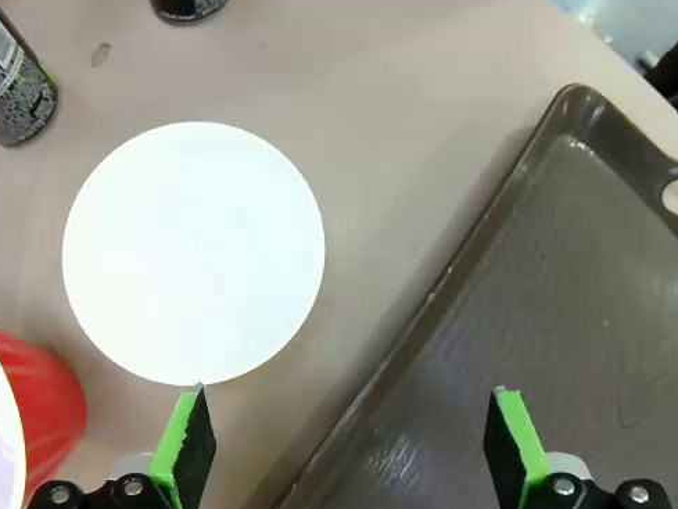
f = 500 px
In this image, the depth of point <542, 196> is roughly twenty-eight centimetres.
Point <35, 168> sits twenty-five centimetres from the camera.
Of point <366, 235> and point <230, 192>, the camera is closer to point <230, 192>.
